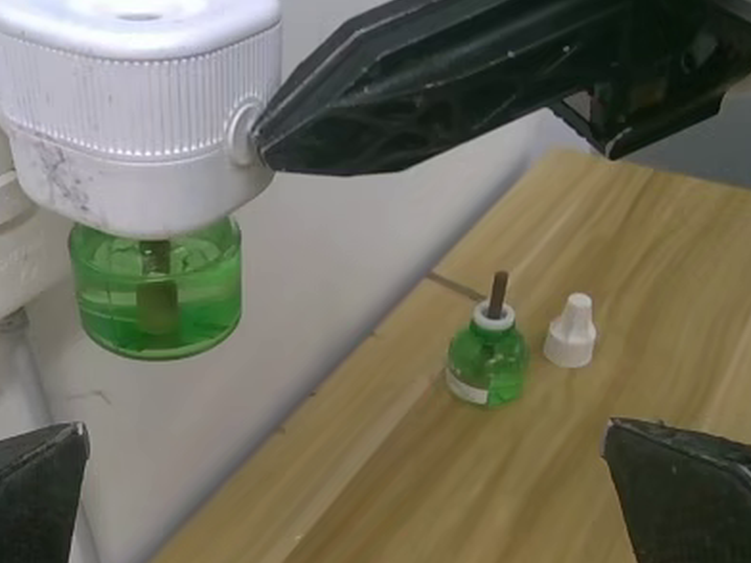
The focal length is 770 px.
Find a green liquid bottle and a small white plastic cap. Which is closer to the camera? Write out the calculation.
Green liquid bottle: pixel (156, 297), depth: about 17.2 cm
Small white plastic cap: pixel (135, 71), depth: about 13.5 cm
Compare the depths: 13.5 < 17.2
Closer: small white plastic cap
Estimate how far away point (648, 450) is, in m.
0.092
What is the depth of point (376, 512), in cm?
36.0
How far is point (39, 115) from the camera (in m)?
0.149
